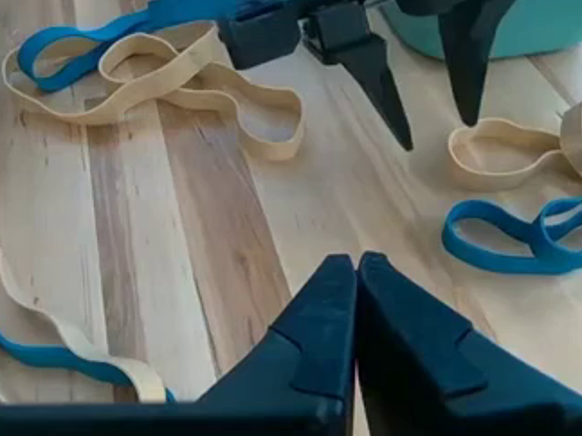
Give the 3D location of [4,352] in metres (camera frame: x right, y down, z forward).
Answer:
(-0.126, 0.059, 0.264)

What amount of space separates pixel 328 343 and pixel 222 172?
10.75 inches

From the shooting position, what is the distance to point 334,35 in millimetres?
260

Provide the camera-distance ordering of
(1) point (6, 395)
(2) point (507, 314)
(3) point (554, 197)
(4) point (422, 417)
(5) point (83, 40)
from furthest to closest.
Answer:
(5) point (83, 40) > (3) point (554, 197) > (2) point (507, 314) > (1) point (6, 395) > (4) point (422, 417)

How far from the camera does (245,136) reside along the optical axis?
0.347m

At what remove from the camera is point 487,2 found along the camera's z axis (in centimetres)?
25.9

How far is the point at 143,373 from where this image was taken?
0.244 m

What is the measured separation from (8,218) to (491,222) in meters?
0.259

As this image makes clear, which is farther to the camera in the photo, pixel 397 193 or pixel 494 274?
pixel 397 193

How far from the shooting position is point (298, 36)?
0.255 m

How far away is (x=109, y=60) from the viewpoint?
1.249ft

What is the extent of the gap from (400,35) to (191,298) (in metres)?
0.251

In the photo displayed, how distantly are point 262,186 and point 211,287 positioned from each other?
0.228ft

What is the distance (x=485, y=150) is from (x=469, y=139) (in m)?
0.012

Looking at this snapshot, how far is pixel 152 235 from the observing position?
0.308 m

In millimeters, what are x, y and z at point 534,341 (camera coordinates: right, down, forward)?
(116, 58, 279)

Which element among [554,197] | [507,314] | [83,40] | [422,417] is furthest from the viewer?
[83,40]

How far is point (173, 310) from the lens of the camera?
11.12 inches

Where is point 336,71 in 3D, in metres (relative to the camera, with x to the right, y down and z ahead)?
(0.032, -0.102, 0.399)

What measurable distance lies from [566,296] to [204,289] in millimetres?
181

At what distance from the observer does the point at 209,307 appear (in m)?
0.284

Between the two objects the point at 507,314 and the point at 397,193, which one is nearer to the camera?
the point at 507,314

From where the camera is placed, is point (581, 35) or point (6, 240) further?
point (581, 35)
